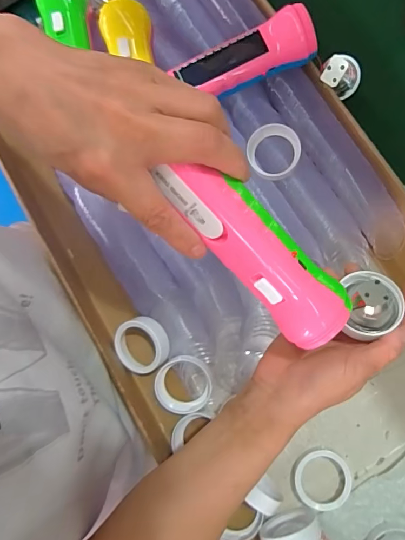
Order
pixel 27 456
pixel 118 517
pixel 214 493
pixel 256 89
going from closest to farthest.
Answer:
1. pixel 27 456
2. pixel 214 493
3. pixel 118 517
4. pixel 256 89

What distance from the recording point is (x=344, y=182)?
1.277 feet

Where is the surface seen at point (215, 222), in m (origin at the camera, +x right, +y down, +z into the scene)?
(0.011, -0.028, 0.237)

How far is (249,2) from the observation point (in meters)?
0.444

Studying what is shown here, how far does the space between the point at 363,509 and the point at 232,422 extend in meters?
0.180

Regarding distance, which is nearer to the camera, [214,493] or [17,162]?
[214,493]

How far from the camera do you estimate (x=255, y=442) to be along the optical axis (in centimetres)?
27.7

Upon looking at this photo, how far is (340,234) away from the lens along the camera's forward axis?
0.388m

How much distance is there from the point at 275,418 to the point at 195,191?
0.170m

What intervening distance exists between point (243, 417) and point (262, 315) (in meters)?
0.118

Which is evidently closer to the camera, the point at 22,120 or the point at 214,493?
the point at 22,120

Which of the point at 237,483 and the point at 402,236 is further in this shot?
the point at 402,236

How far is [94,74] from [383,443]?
15.15 inches

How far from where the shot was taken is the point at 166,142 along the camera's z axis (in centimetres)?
21.2

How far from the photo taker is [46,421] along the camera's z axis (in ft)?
0.913

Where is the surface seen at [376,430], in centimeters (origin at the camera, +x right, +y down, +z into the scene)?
(17.5, 16.0, 35.9)

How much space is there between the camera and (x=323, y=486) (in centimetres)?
35.4

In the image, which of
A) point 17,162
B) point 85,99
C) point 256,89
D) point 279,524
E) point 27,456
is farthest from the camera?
point 17,162

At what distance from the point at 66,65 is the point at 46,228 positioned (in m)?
0.262

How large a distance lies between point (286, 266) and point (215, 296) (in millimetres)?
158

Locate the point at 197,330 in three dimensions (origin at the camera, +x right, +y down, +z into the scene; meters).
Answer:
(0.000, 0.062, 0.390)

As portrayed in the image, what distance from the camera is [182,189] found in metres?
0.233

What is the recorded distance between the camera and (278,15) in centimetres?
37.9
